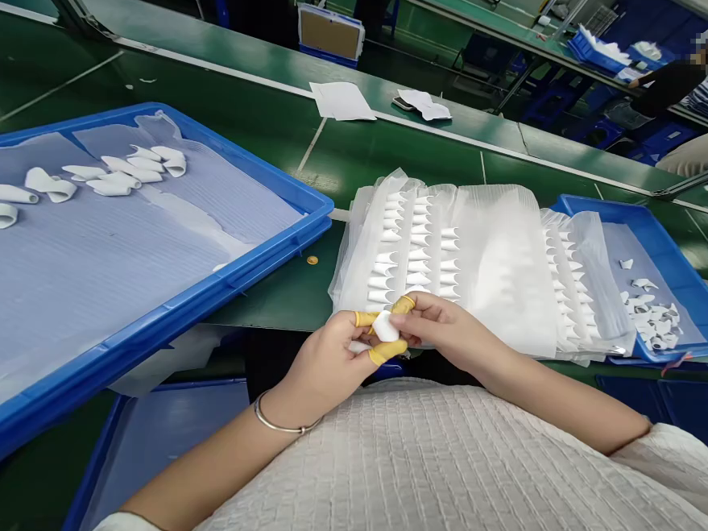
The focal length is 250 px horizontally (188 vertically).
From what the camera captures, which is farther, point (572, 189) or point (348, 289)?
point (572, 189)

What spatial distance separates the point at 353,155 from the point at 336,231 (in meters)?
0.337

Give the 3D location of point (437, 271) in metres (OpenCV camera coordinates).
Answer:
(0.135, 0.012, 0.386)

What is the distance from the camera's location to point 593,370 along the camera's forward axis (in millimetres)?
1212

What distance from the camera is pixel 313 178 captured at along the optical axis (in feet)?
2.007

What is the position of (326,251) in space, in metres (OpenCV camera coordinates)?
(-0.051, -0.037, 0.509)

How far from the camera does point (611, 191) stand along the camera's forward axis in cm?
85.5

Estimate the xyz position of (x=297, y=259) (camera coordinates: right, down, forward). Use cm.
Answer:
(-10.2, -1.6, 49.5)

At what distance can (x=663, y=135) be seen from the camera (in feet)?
7.102

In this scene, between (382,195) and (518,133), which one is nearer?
(382,195)

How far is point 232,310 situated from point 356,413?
30.3 cm

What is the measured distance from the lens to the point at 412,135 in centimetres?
76.6

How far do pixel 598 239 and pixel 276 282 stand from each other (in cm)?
66.3

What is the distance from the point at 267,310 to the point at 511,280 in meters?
0.415

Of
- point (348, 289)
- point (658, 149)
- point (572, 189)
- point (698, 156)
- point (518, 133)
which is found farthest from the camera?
point (658, 149)

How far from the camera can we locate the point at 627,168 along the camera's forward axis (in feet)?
3.498

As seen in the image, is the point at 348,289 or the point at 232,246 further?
the point at 232,246

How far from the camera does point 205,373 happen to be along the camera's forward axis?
100.8cm

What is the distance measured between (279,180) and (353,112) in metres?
0.557

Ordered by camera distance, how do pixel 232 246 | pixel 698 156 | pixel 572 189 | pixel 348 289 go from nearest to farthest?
1. pixel 348 289
2. pixel 232 246
3. pixel 572 189
4. pixel 698 156

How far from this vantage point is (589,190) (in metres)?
0.816

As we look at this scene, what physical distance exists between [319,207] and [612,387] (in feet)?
6.653

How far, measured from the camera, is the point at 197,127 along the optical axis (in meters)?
0.447
